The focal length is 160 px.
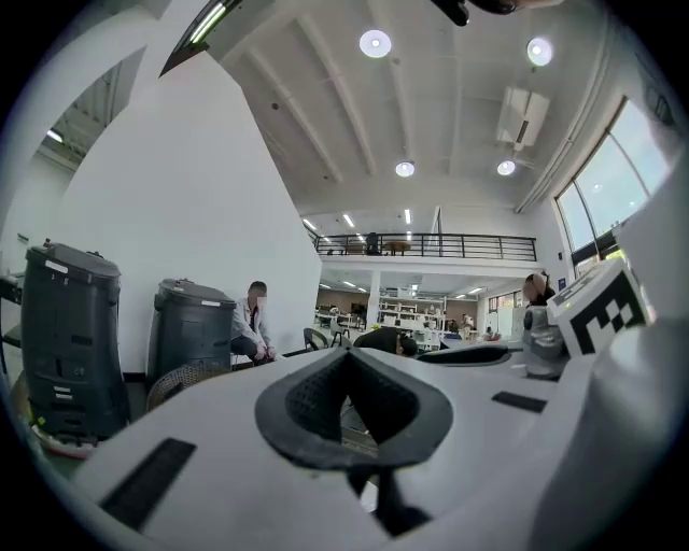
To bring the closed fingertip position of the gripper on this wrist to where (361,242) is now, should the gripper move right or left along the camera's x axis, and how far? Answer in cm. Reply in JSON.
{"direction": "right", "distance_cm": 56.4}

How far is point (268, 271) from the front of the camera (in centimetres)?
212.9

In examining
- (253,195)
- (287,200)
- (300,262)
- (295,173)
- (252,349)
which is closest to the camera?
(252,349)

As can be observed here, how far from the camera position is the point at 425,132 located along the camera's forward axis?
3428mm

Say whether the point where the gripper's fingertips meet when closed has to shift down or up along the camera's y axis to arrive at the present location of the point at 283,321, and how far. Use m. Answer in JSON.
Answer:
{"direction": "down", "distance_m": 0.733}

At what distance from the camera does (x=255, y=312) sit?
4.980 ft

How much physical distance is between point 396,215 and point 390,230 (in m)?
1.228

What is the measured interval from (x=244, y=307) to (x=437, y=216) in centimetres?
648.3

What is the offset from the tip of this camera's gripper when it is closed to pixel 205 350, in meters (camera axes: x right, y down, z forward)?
(-0.894, 0.442, 0.672)

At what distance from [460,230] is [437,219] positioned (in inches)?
37.69

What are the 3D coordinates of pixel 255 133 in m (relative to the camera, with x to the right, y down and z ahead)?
(-1.156, -1.793, 1.565)

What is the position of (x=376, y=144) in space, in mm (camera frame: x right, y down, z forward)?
(964, -3960, 4240)

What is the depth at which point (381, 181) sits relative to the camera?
5357mm

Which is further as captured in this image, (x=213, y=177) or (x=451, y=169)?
(x=451, y=169)

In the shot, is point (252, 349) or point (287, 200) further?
point (287, 200)

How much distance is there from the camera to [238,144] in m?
1.396

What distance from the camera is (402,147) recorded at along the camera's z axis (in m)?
4.135

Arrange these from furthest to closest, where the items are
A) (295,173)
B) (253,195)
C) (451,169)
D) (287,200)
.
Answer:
1. (295,173)
2. (451,169)
3. (287,200)
4. (253,195)

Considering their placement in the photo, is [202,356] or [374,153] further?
[374,153]

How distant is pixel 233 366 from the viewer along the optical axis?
1.556 m

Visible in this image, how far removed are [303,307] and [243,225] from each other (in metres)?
1.794

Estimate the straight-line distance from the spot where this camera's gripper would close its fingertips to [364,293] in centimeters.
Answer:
815.7

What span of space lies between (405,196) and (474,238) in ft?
8.898

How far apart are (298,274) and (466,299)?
7.627m

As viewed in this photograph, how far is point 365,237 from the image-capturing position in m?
5.881

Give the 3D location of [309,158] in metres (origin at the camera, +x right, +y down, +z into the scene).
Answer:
(-1.195, -3.820, 4.753)

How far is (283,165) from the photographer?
16.203 ft
